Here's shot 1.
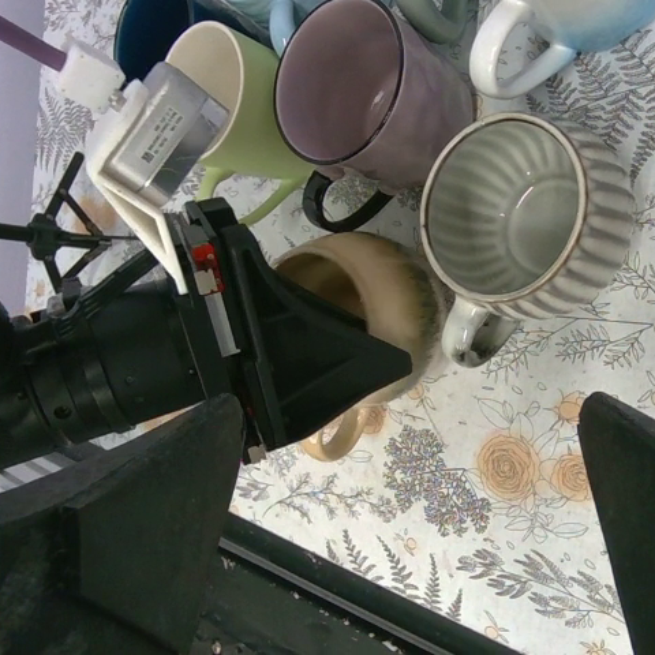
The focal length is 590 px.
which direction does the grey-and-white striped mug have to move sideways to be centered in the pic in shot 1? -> left
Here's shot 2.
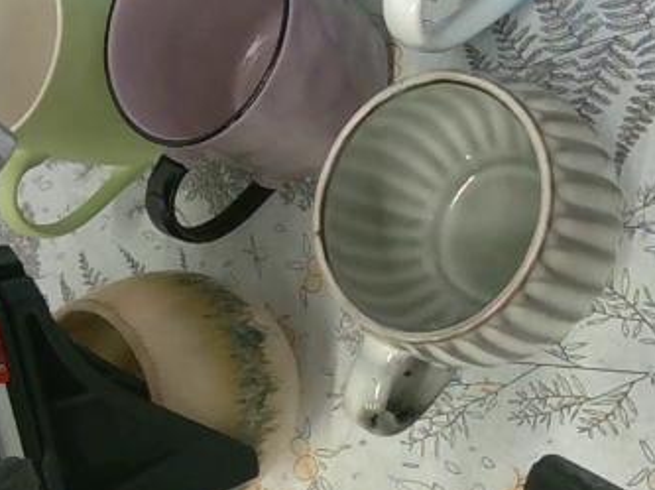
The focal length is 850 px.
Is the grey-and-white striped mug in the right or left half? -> right
